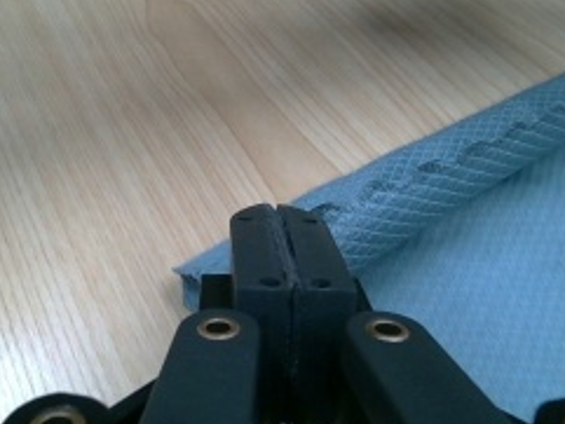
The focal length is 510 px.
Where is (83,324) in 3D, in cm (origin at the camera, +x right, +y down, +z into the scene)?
(-5.2, 2.9, 12.6)

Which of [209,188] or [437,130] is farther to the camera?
[437,130]

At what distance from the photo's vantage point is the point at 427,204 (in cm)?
14.9

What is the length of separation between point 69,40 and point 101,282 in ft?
0.351

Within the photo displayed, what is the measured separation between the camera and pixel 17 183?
14.9 cm

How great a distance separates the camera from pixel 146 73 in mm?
184

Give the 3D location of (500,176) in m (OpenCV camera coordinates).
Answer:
(0.068, -0.011, 0.167)

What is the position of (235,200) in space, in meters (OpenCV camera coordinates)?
(-0.015, -0.003, 0.155)

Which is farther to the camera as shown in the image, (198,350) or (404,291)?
(404,291)

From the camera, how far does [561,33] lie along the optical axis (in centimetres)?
22.3

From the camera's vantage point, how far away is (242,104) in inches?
7.08

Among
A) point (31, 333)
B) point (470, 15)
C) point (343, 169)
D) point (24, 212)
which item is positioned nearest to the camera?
point (31, 333)

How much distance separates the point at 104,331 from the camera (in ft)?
0.413

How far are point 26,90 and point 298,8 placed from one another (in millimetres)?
113

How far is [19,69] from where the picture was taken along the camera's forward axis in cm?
17.9

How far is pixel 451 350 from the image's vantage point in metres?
0.135

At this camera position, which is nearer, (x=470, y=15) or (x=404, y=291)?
(x=404, y=291)

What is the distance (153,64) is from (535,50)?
15.0 cm

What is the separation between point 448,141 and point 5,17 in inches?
6.81

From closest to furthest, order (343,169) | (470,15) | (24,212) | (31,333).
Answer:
(31,333)
(24,212)
(343,169)
(470,15)

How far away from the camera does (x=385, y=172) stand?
0.154 meters

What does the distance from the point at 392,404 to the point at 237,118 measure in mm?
133

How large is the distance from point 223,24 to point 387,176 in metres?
0.101
